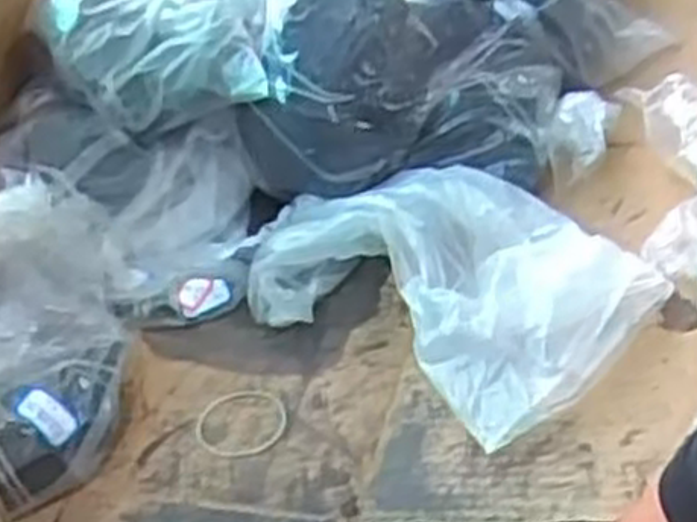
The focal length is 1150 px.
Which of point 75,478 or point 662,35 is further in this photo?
point 662,35

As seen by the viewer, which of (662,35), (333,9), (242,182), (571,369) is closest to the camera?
(571,369)

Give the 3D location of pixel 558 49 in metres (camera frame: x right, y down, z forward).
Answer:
(0.163, -0.165, 0.892)

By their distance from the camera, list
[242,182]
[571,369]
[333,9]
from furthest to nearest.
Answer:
1. [242,182]
2. [333,9]
3. [571,369]

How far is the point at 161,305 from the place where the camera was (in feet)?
2.614

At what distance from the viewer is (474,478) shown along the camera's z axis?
645mm

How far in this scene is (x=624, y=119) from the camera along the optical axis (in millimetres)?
833

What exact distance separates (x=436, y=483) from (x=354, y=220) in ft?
0.647

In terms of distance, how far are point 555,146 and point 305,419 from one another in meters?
0.278

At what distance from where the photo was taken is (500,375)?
66.3 centimetres

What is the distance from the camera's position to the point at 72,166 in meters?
0.803

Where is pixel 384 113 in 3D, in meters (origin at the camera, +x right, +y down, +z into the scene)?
(0.026, -0.104, 0.813)

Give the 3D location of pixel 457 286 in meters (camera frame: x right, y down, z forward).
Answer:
(0.070, 0.016, 0.734)

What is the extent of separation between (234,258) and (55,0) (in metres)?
0.225

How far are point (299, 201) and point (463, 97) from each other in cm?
13.8

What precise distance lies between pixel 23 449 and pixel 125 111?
0.267 m

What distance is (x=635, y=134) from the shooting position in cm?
83.7

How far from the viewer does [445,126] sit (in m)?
0.823

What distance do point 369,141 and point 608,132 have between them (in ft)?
0.570

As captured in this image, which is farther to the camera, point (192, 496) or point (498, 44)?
point (498, 44)

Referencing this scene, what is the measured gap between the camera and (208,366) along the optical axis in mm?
758

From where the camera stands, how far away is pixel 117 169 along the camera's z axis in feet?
2.694
